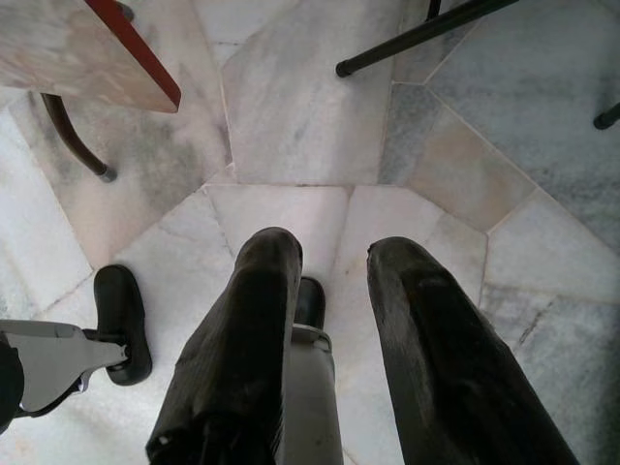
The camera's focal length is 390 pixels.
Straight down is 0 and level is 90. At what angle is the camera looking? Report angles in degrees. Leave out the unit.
1
